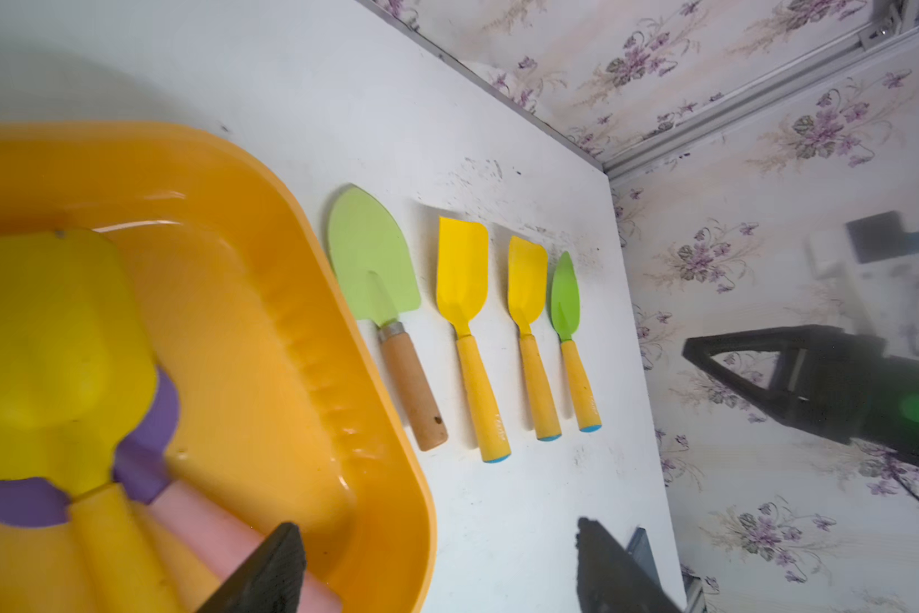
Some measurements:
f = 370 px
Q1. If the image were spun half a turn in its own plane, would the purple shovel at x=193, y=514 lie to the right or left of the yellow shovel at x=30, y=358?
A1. Left

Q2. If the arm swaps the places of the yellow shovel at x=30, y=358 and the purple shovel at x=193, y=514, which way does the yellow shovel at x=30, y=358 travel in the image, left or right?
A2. Right

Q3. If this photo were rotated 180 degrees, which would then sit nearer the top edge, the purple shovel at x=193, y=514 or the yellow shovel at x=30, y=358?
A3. The purple shovel

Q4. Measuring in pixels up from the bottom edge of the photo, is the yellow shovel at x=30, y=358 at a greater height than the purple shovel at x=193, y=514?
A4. Yes

